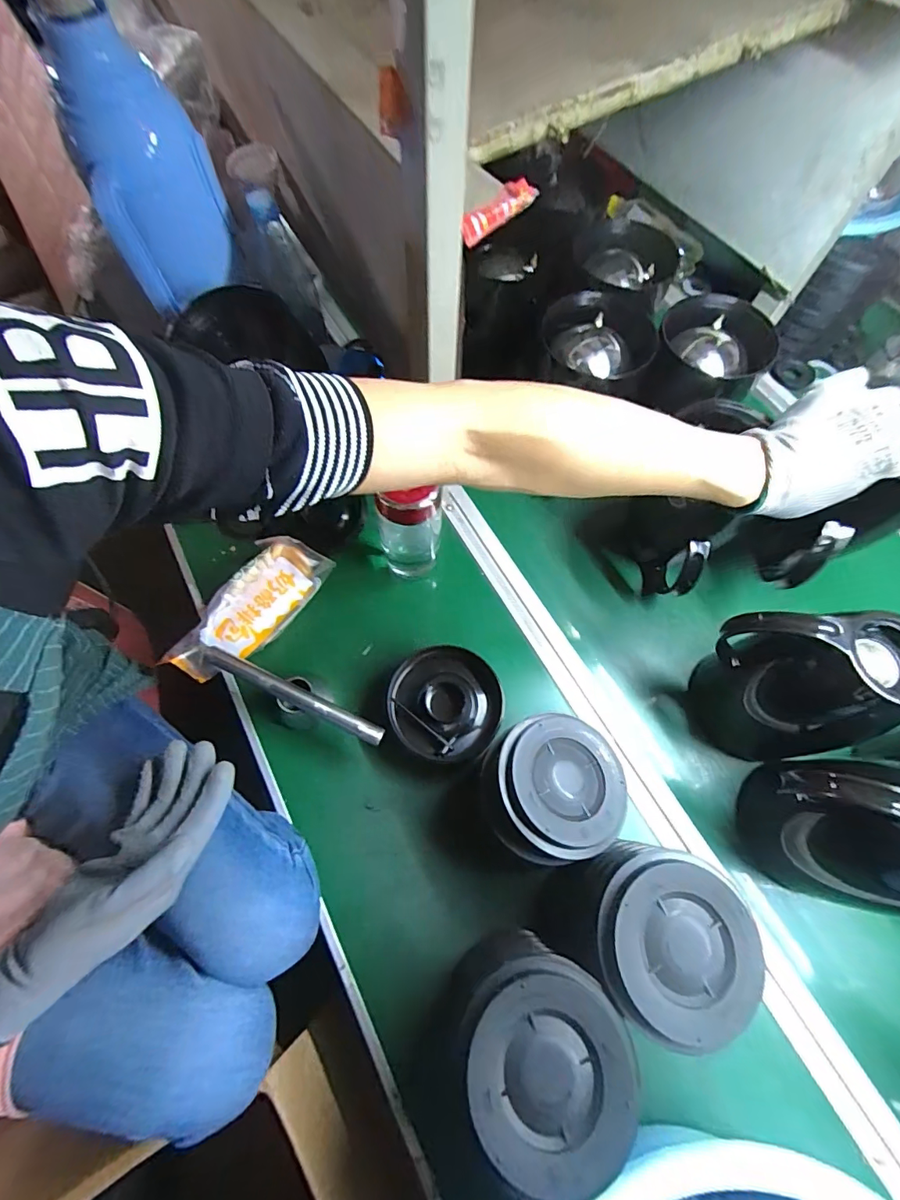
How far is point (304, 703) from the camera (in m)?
0.46
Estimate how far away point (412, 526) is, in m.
0.48
